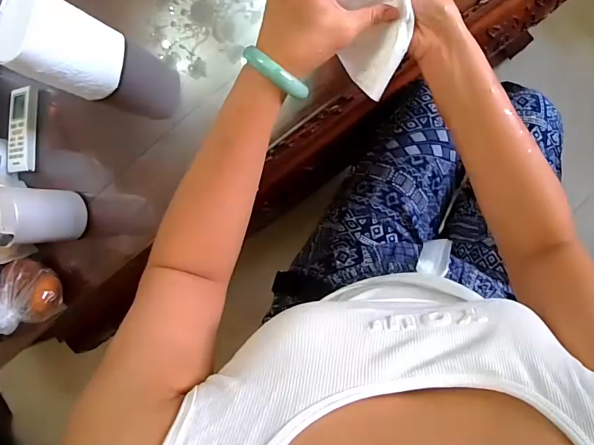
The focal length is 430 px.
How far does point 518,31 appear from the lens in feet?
2.007

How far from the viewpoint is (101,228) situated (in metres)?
0.508

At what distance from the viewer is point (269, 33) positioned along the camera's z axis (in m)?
0.326

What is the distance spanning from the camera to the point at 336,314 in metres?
0.305

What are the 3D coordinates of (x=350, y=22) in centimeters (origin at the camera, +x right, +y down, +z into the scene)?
(4.3, -16.4, 32.0)

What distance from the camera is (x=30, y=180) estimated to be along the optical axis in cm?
52.4

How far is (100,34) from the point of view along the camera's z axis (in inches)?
17.17

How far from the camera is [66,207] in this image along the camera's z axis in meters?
0.463

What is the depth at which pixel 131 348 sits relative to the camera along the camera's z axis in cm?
26.9

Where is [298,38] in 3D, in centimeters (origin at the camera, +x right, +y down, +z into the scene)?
(0.0, -14.8, 32.1)

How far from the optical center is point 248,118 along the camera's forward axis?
339 millimetres
